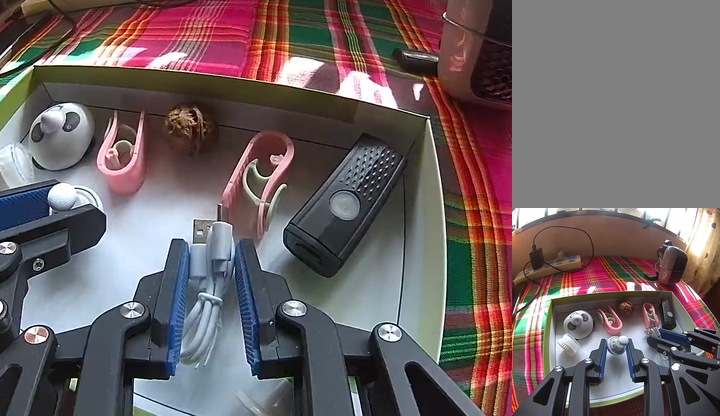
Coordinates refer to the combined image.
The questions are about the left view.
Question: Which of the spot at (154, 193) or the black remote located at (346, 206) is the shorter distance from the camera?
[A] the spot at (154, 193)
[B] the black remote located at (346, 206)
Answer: [B]

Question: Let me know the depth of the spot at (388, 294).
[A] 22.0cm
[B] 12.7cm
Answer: [B]

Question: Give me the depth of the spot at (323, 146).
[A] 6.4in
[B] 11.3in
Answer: [A]

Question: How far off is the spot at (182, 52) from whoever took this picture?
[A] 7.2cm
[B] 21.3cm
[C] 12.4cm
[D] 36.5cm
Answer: [B]

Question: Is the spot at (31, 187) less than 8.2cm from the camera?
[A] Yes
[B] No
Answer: [B]

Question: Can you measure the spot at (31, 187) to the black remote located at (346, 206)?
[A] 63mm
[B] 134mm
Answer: [B]

